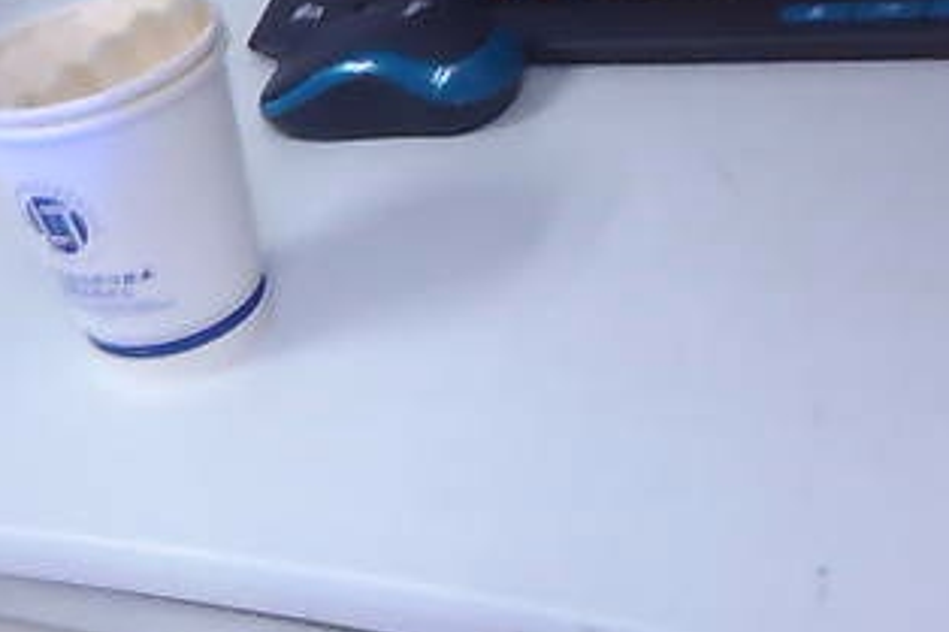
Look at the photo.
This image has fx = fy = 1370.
<question>Does the small white paper cup have a width larger than 0.03 meters?
Options: No | Yes</question>
<answer>Yes</answer>
<question>Tell me how long the small white paper cup is, end to end.
Options: 0.101 meters | 0.060 meters</question>
<answer>0.101 meters</answer>
<question>What depth does the camera see the flat white board table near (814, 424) at?
Options: 0.318 meters | 0.574 meters</question>
<answer>0.318 meters</answer>
